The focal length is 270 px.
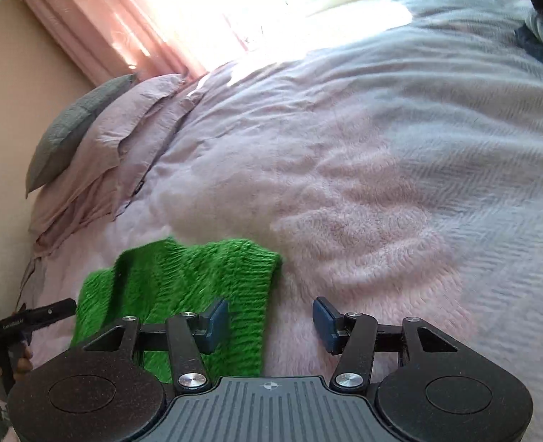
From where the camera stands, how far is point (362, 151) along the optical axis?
0.201 metres

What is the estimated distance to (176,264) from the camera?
19.0cm

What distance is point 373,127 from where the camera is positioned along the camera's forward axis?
20.9 cm

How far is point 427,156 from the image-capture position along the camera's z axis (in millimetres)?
157

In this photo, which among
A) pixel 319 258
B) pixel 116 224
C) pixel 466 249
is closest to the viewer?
pixel 466 249

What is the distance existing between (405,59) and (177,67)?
1.530 meters

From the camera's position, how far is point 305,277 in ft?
0.534

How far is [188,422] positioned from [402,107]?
255 millimetres

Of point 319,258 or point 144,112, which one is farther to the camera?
point 144,112

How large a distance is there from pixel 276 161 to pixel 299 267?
0.113 metres

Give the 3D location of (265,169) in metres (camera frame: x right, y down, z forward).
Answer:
(-0.006, -0.048, 0.241)

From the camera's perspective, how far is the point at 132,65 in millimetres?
1338

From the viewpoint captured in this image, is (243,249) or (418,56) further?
(418,56)

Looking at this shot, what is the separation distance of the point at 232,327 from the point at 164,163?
446 millimetres

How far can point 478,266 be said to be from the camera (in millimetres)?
100

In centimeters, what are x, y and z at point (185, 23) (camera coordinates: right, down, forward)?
(-49.1, -115.6, 117.0)

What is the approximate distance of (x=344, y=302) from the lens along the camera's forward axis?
0.454 ft
